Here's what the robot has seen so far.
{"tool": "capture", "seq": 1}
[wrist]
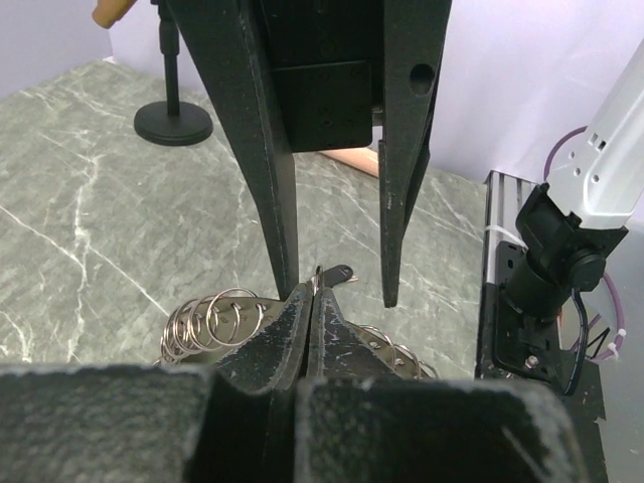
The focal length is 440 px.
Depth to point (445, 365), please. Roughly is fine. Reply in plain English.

About 17 inches.

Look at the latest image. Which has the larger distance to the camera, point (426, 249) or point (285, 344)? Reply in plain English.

Farther: point (426, 249)

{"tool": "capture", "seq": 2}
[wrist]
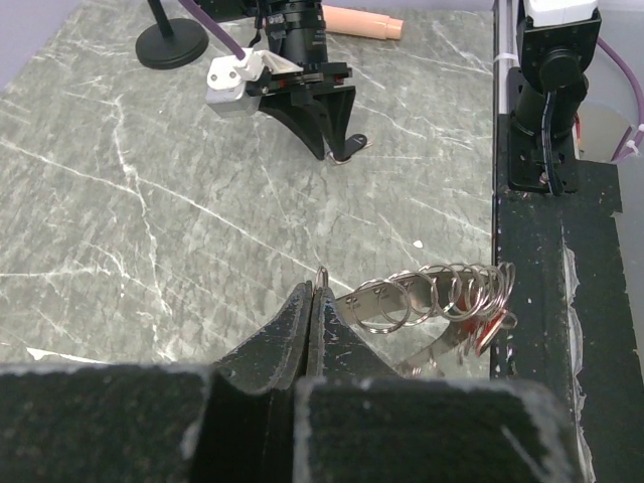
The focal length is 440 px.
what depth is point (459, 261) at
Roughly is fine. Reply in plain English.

That's 17 inches.

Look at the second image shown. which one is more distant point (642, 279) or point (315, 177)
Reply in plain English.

It's point (315, 177).

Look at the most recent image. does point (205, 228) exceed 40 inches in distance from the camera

nope

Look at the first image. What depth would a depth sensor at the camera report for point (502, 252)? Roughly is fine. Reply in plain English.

The camera is 22 inches from point (502, 252).

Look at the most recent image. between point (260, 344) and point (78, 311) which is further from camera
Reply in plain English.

Point (78, 311) lies farther out.

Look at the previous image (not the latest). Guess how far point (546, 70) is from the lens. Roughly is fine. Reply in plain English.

About 24 inches.

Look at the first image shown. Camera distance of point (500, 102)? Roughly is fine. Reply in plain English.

25 inches.

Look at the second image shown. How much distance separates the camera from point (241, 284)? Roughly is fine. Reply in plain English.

Maybe 17 inches.

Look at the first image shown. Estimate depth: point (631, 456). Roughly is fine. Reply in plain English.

I'd say 15 inches.

